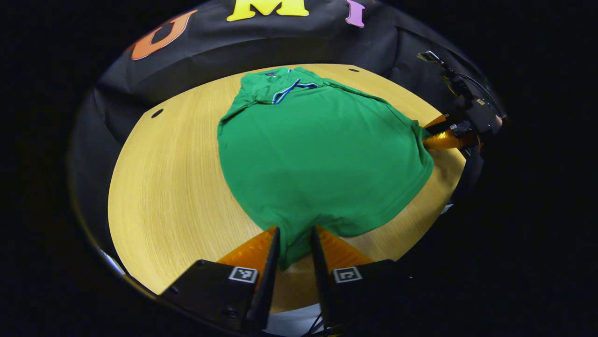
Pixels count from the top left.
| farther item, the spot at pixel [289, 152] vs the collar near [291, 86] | The collar near [291, 86]. |
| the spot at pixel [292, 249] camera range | 12 cm. |
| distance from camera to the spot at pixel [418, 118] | 27 cm. |
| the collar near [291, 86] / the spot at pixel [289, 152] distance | 22 cm. |
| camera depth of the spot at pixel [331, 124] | 22 cm. |
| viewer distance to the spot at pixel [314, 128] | 21 cm. |
